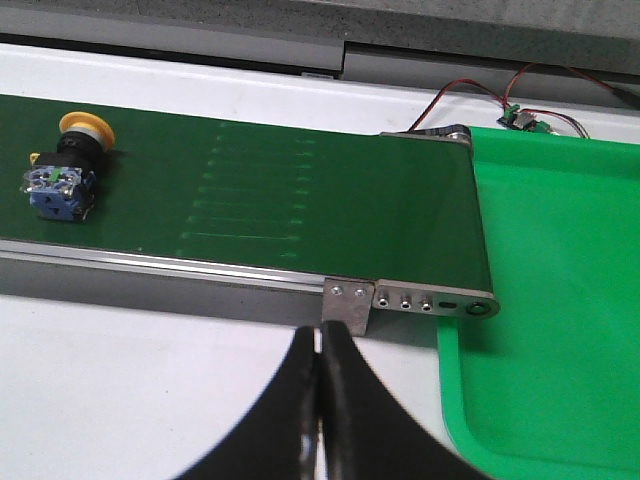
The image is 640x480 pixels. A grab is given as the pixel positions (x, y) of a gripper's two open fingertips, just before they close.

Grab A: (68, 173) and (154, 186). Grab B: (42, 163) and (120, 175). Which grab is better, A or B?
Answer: B

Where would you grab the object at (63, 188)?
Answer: [[52, 223], [128, 139]]

